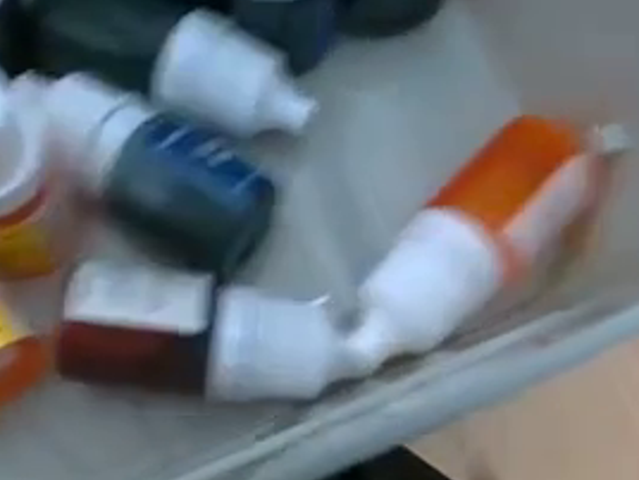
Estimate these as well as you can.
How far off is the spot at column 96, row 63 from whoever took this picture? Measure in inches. 5.3 inches
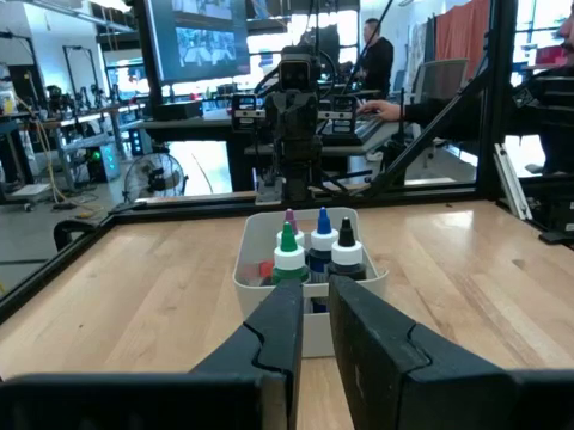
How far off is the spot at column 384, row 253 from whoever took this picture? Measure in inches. 21.8 inches
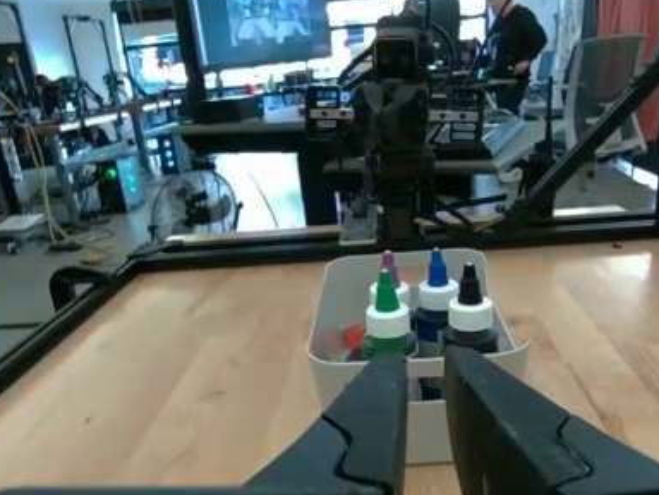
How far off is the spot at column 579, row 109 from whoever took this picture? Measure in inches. 125.9 inches
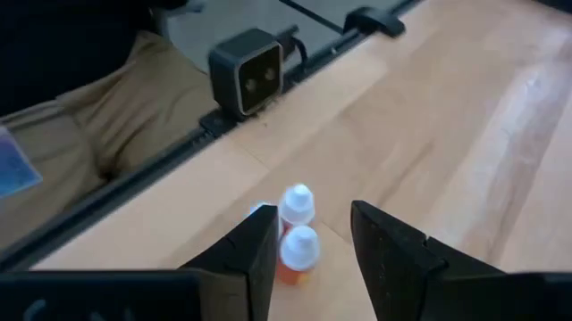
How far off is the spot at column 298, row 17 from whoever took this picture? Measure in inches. 72.9 inches
